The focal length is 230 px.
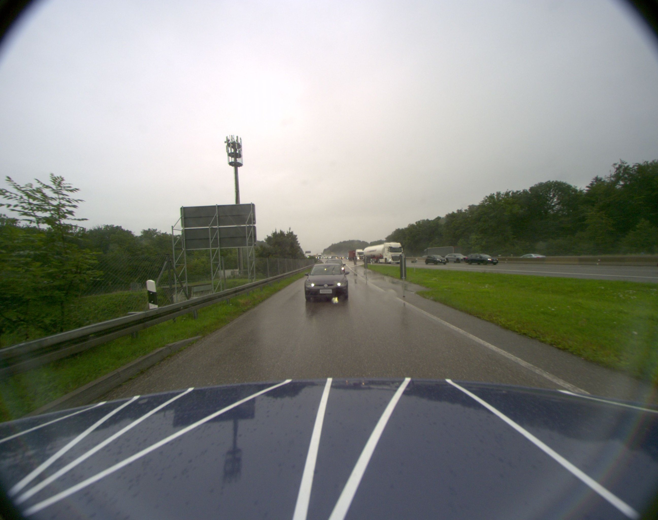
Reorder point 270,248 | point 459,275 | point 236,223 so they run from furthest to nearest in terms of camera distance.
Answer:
point 270,248 → point 459,275 → point 236,223

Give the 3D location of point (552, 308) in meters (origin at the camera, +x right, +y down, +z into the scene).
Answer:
(6.12, 1.28, 6.38)

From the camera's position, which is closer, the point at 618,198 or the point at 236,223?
the point at 236,223

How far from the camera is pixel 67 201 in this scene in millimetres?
3154

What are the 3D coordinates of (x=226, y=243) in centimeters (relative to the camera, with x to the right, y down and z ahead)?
(-625, -113, 1389)

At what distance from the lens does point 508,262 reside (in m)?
34.9

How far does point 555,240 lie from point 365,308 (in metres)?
96.7

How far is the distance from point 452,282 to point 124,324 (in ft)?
50.0

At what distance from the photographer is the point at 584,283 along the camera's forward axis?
33.8 feet

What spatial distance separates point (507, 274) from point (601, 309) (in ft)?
31.0

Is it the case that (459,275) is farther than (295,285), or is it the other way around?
(459,275)

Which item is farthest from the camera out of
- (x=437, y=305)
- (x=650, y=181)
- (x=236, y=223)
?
(x=650, y=181)

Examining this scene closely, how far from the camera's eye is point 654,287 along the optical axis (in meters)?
8.39

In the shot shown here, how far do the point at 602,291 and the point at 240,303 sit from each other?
45.7ft

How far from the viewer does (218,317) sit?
272 inches

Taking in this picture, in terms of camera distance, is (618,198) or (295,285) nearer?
(295,285)

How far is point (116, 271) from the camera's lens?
442 centimetres

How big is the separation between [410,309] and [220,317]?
233 inches

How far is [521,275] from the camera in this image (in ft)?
45.5

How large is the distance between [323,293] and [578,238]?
104 m

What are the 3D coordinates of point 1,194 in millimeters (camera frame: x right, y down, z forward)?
(-4198, -872, 2951)

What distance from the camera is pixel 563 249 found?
7026 centimetres

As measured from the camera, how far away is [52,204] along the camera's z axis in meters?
3.04
